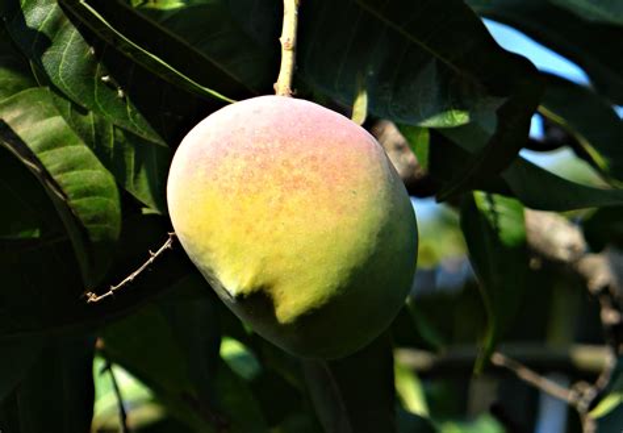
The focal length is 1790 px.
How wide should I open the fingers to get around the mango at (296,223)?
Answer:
about 3.9 in
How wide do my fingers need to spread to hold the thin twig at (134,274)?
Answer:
about 0.1 in
